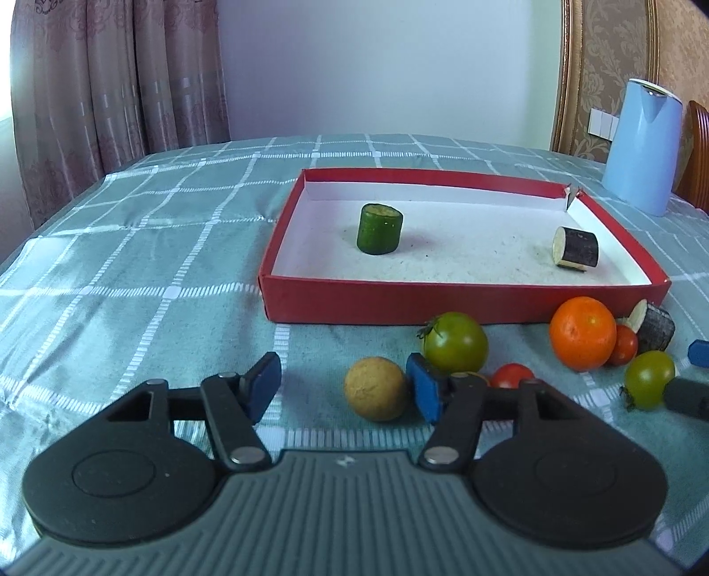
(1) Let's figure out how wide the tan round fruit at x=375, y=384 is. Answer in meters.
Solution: 0.03 m
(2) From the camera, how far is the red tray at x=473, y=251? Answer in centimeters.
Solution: 25 cm
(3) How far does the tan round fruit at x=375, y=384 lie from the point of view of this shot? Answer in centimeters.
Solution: 13 cm
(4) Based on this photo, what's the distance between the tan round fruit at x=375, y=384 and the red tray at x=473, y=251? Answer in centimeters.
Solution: 17 cm
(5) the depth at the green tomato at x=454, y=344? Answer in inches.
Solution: 6 in
